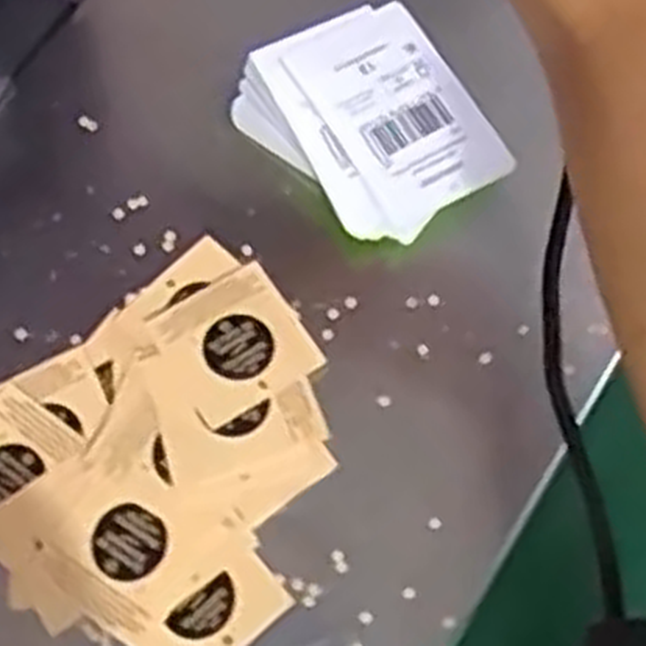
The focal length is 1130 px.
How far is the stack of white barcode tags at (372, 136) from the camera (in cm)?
39.4
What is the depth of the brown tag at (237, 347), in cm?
36.6
